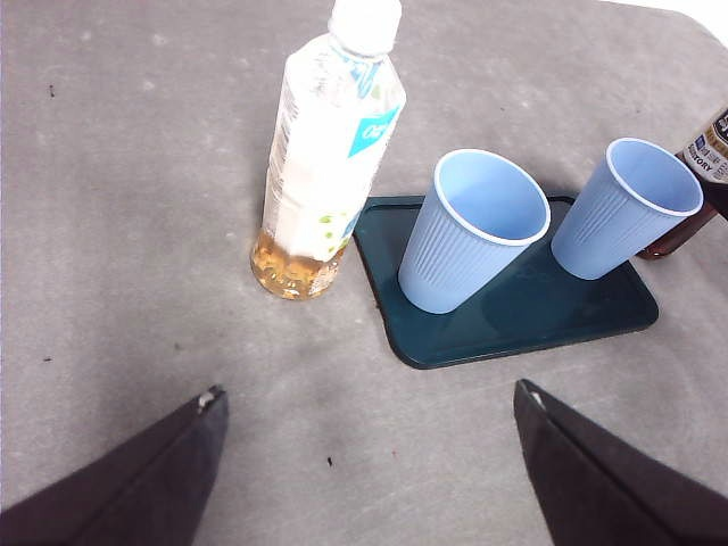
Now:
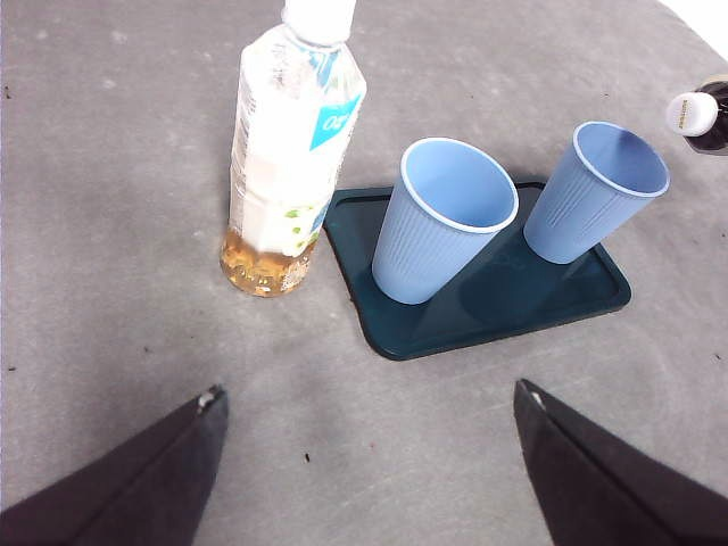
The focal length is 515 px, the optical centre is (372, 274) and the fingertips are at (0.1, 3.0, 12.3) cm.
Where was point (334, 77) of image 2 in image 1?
[376, 88]
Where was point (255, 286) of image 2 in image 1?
[284, 288]
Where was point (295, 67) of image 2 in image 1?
[338, 76]
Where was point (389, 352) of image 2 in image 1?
[413, 360]
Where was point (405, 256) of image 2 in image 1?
[433, 265]
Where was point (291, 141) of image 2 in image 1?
[329, 147]
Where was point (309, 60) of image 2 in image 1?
[353, 70]
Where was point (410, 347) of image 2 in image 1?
[434, 356]
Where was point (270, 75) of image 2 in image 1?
[313, 83]
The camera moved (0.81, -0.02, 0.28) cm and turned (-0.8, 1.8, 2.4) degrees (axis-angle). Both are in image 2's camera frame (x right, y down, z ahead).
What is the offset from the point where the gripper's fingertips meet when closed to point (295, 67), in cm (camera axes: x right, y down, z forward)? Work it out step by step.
Same point in image 1: (338, 76)
Lens distortion: small
Corrected for the turn = (338, 76) rotated by (0.8, -1.8, -2.4) degrees = (313, 69)
Disparity in x = 313 - 295 = 18 px
Pixels from centre = 313 - 372 = -59 px
Depth = (focal length * move right - pixels from centre * move ahead) / disparity = (515 * 0.81 - (-59) * 0.28) / 18 = (417.15 - (-16.52)) / 18 = 433.67 / 18 = 24.1 cm
Right of the camera = (x - centre x) * depth / focal length = (295 - 372) * 24.1 / 515 = -3.6 cm
Down from the camera = (y - centre y) * depth / focal length = (67 - 274) * 24.1 / 515 = -9.7 cm
From the fingertips = (right, down, depth) - fingertips = (-3.6, -9.7, 24.1) - (0.1, 3.0, 12.3) = (-3.7, -12.7, 11.8) cm
If I closed now, would that point be between the fingertips? no
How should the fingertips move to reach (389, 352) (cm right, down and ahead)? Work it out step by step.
Same point in image 1: (413, 360)
Lens distortion: small
Corrected for the turn = (413, 360) rotated by (0.8, -1.8, -2.4) degrees = (400, 351)
Disparity in x = 400 - 389 = 11 px
Pixels from centre = 400 - 372 = 28 px
Depth = (focal length * move right - pixels from centre * move ahead) / disparity = (515 * 0.81 - 28 * 0.28) / 11 = (417.15 - 7.84) / 11 = 409.31 / 11 = 37.2 cm
Right of the camera = (x - centre x) * depth / focal length = (389 - 372) * 37.2 / 515 = 1.2 cm
Down from the camera = (y - centre y) * depth / focal length = (352 - 274) * 37.2 / 515 = 5.6 cm
From the fingertips = (right, down, depth) - fingertips = (1.2, 5.6, 37.2) - (0.1, 3.0, 12.3) = (1.1, 2.6, 24.9) cm
If I closed now, would that point be between the fingertips? no
